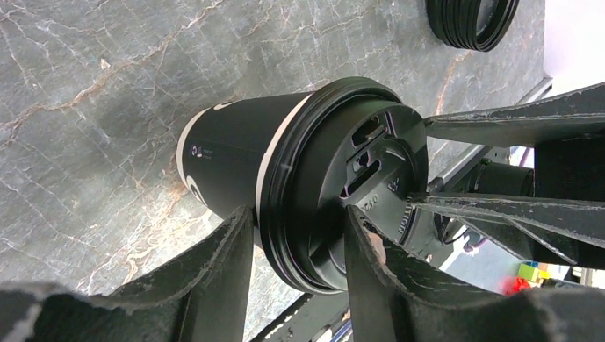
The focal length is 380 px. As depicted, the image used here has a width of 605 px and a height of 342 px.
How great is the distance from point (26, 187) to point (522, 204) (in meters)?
0.213

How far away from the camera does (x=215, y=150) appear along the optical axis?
0.169 meters

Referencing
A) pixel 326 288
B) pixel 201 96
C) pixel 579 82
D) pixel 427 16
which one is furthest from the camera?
pixel 579 82

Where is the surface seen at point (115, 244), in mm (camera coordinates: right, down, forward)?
(-101, 39, 204)

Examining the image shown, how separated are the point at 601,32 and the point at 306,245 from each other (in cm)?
67.0

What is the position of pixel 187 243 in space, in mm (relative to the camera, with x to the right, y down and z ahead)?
(-71, 44, 233)

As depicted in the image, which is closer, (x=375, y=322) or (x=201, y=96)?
(x=375, y=322)

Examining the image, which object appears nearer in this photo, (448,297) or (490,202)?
(448,297)

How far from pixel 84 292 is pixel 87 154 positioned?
0.238 ft

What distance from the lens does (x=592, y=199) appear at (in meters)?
0.172

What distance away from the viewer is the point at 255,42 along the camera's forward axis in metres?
0.240

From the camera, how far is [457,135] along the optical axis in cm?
17.6

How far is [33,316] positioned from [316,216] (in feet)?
0.329

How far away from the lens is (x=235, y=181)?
155 millimetres

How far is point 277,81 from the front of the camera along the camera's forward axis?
0.256 meters

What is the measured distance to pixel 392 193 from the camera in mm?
162

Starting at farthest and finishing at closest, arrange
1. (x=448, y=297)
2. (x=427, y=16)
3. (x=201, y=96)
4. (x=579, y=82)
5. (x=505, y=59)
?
(x=579, y=82) → (x=505, y=59) → (x=427, y=16) → (x=201, y=96) → (x=448, y=297)

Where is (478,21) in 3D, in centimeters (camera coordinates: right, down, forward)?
(16.7, -14.2, 35.7)

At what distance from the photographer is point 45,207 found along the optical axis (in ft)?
0.584

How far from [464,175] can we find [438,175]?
0.156 feet

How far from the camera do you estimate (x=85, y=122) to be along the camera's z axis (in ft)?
0.600

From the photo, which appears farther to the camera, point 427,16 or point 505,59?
point 505,59

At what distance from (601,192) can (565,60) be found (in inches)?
22.41
